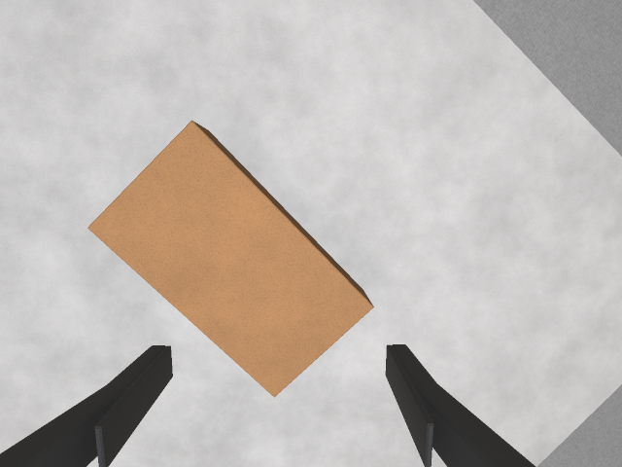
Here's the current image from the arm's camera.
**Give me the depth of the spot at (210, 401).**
32.3 centimetres

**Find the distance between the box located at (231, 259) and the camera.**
25.4 centimetres

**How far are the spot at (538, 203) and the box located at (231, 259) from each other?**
29.7 centimetres

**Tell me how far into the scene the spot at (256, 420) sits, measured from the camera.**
32.8 centimetres

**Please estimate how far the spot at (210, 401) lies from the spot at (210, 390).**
1.2 centimetres

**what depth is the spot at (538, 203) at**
30.5 centimetres

